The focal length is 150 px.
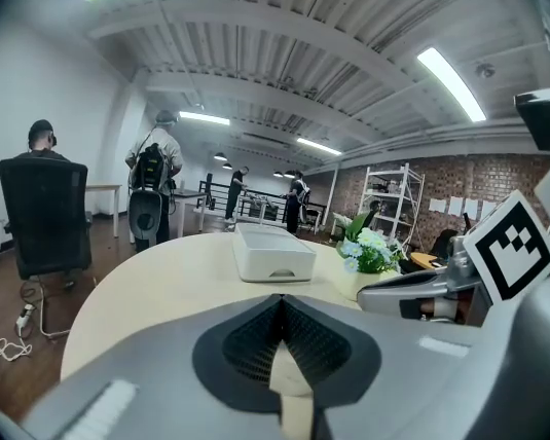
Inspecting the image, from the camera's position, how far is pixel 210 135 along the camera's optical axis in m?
4.605

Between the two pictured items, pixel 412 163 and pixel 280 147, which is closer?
pixel 412 163

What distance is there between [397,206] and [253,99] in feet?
11.254

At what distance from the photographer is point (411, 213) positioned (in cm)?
230.2

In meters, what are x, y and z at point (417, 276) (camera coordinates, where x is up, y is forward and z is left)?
(-0.068, 0.140, -0.170)

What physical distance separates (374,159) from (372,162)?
9.6 centimetres

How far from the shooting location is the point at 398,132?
255.8 cm

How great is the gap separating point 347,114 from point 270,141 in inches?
99.50

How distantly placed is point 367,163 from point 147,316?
4.722m

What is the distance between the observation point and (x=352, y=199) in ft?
13.580

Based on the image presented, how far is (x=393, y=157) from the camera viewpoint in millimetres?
2873

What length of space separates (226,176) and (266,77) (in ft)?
11.536

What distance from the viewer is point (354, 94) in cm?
201.6

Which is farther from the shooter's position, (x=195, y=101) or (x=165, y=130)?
(x=195, y=101)

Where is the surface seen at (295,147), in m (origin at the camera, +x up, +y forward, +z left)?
(2.346, 4.717, -0.659)

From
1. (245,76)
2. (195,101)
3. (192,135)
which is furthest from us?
(192,135)

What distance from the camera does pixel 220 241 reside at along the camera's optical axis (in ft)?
1.896

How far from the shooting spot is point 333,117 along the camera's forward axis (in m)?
2.673

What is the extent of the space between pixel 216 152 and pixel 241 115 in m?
1.605

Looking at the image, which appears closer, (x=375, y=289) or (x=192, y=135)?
(x=375, y=289)

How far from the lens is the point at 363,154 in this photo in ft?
12.557

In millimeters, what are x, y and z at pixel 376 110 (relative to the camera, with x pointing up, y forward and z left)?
(2028, 2201, -1876)

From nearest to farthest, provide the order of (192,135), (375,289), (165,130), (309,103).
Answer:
1. (375,289)
2. (165,130)
3. (309,103)
4. (192,135)
